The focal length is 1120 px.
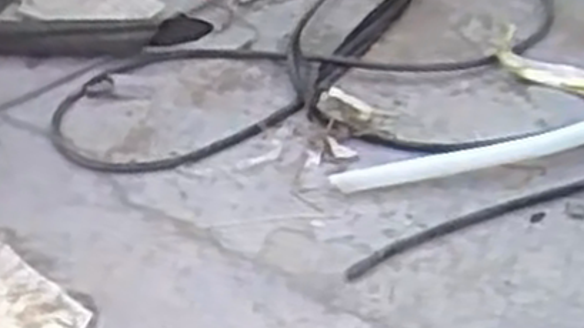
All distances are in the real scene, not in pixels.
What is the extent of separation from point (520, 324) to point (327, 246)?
0.528ft

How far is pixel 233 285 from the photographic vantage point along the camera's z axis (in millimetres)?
863

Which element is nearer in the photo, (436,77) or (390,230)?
(390,230)

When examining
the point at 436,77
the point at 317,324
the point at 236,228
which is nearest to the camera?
the point at 317,324

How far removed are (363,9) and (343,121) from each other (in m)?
0.227

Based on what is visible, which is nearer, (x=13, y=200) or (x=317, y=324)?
(x=317, y=324)

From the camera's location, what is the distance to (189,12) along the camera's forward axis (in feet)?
3.801

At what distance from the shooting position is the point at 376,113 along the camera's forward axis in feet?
3.366

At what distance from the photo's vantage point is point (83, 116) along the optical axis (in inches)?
40.93

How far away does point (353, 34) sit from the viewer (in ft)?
3.743

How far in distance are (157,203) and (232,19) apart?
30.2 centimetres

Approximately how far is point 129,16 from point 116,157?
245mm

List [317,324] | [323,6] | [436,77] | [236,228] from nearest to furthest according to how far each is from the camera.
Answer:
1. [317,324]
2. [236,228]
3. [436,77]
4. [323,6]

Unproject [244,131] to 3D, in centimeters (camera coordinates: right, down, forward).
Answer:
(-4.3, -2.9, 101.0)

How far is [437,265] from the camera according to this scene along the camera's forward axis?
0.876m

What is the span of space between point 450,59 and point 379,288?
320 millimetres

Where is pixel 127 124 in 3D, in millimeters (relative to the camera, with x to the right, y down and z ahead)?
(-153, -37, 1033)

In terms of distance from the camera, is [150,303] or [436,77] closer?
[150,303]

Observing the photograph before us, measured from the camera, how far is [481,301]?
0.847 metres

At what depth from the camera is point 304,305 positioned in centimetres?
84.2

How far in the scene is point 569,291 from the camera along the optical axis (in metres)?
0.853

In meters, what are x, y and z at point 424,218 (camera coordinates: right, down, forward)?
(0.107, 0.045, 0.916)

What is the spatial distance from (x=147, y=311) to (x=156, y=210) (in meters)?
0.123
